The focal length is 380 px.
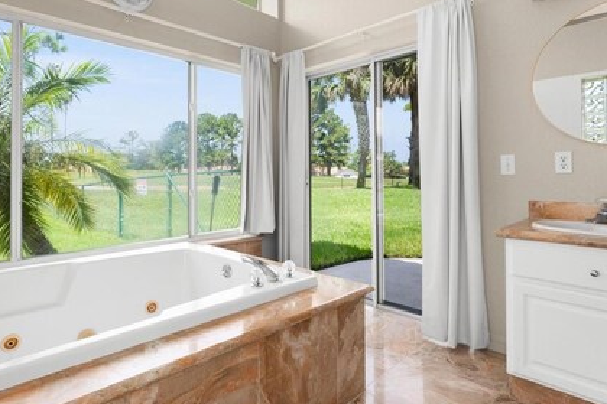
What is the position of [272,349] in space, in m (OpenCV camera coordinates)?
(-0.13, 0.55, 1.49)

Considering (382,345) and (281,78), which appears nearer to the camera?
(382,345)

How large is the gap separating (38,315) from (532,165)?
2.83 metres

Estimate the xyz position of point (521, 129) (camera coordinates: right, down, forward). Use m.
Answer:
(1.24, -0.43, 2.34)

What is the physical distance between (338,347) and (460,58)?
1.83 meters

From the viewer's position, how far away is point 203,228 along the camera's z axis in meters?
3.33

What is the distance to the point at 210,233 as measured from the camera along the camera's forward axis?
10.9 ft

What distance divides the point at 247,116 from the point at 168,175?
869 millimetres

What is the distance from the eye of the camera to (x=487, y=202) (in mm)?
2499

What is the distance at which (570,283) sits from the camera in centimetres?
178

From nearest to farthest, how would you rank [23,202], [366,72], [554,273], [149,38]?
[554,273] < [23,202] < [149,38] < [366,72]

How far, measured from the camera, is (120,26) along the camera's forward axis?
8.14 ft

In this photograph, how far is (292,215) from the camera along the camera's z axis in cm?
355

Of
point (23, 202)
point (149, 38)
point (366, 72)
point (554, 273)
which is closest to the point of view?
point (554, 273)

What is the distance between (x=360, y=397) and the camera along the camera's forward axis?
6.43 ft

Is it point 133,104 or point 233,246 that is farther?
point 233,246

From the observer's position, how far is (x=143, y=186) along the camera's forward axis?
2848 millimetres

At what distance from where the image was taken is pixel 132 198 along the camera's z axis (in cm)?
278

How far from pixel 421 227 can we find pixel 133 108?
2264 millimetres

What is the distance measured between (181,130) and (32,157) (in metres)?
1.14

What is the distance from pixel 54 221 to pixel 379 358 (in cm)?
221

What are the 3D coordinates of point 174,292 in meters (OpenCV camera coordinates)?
(-0.85, 0.58, 2.47)
